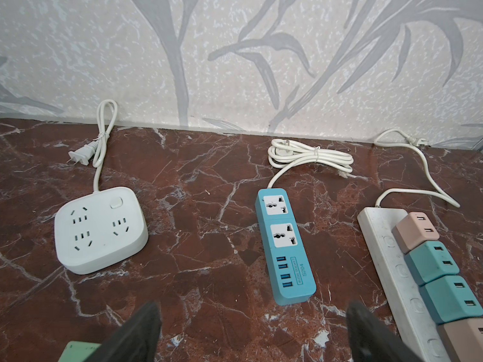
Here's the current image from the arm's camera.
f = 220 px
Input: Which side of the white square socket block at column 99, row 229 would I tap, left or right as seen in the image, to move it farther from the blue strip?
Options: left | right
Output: right
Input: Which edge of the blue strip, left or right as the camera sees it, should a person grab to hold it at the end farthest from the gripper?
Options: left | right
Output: right
